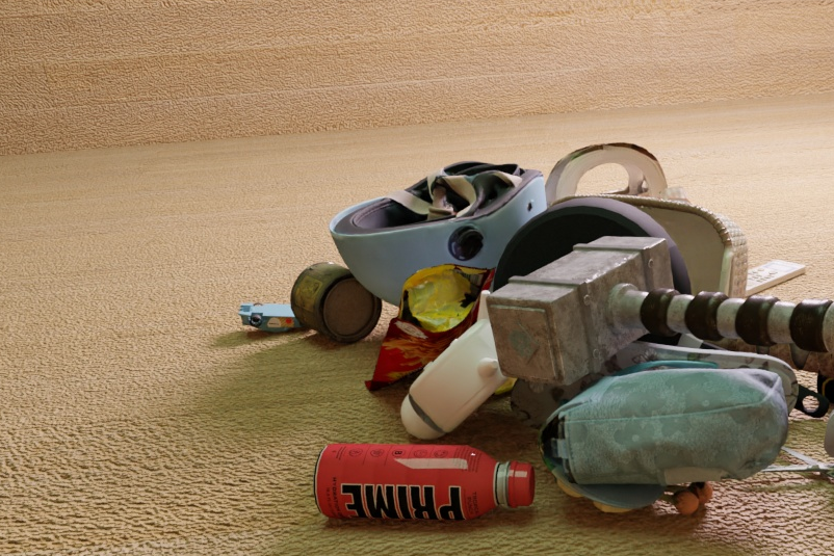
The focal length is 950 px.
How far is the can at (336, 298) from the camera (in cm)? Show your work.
Edge pixels: (295, 281), (377, 323)
True span across the view ≈ 11.5 cm
Span in the image = √((377 - 295)² + (323 - 281)²) = 92 px
Distance from the camera = focal length · true span / span in the image = 950 · 11.5 / 92 = 118.8 cm
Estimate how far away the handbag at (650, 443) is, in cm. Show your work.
Edge pixels: (545, 462), (784, 393)
True span across the view ≈ 20.0 cm
Span in the image = √((784 - 545)² + (462 - 393)²) = 249 px
Distance from the camera = focal length · true span / span in the image = 950 · 20.0 / 249 = 76.3 cm
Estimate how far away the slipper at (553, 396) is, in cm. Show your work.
Edge pixels: (511, 394), (797, 376)
True span across the view ≈ 26.4 cm
Span in the image = √((797 - 511)² + (394 - 376)²) = 287 px
Distance from the camera = focal length · true span / span in the image = 950 · 26.4 / 287 = 87.4 cm
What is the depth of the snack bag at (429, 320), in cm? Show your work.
Edge pixels: (366, 387), (493, 271)
True span across the view ≈ 17.8 cm
Span in the image = √((493 - 366)² + (387 - 271)²) = 172 px
Distance from the camera = focal length · true span / span in the image = 950 · 17.8 / 172 = 98.3 cm
